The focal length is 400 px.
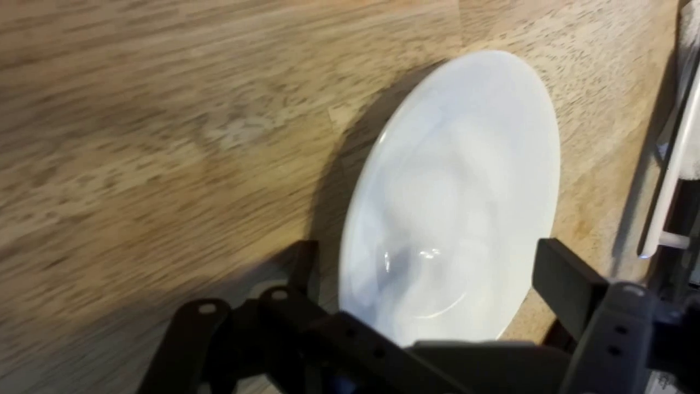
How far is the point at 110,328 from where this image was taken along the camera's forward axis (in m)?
0.118

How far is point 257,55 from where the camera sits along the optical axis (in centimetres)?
12.7

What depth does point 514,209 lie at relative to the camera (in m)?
0.238

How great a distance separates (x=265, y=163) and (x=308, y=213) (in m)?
0.027

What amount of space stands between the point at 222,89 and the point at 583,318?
134 millimetres

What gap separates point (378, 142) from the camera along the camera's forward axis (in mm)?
146

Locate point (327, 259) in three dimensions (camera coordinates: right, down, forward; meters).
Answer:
(-0.010, 0.025, 0.165)

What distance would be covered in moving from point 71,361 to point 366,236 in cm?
10.0

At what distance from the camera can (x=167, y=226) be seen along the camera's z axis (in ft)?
0.399

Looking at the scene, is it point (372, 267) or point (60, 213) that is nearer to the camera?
point (60, 213)

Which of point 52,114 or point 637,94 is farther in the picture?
point 637,94

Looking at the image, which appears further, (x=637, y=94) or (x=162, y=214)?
(x=637, y=94)

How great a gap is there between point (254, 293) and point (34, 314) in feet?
0.202

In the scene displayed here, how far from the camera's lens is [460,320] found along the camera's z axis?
0.226 m

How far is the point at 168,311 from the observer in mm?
128

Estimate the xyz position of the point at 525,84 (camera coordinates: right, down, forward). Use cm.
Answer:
(8.6, -5.7, 20.0)

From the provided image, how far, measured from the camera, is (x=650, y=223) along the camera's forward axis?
0.378 meters

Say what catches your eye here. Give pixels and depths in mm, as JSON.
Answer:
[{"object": "oven door handle", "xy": [673, 175], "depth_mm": 372}]
